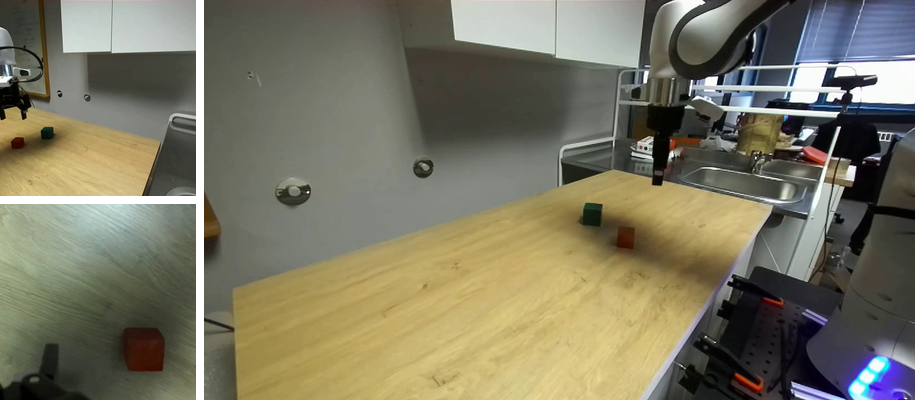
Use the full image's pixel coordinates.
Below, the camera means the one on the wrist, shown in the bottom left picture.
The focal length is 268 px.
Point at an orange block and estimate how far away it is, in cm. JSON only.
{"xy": [145, 354], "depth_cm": 28.9}
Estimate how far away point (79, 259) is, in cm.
30.5
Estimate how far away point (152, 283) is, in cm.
30.7
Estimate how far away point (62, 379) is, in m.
0.353
